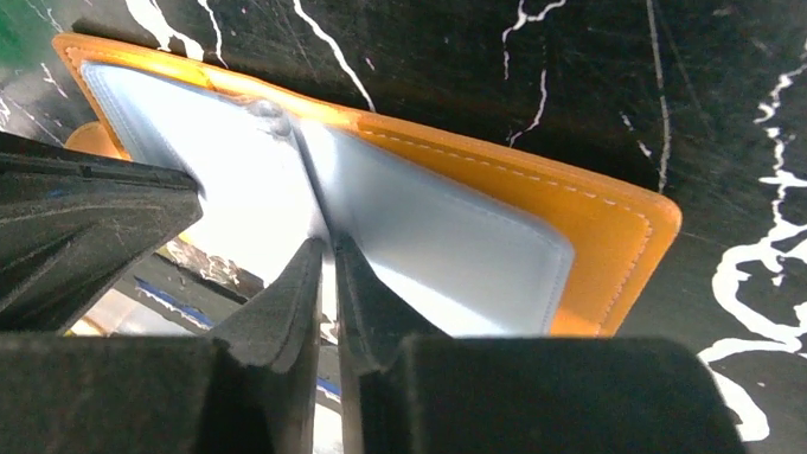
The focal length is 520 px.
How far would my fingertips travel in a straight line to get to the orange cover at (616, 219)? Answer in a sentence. The gap from the gripper tips to the orange cover at (616, 219) is around 8 cm.
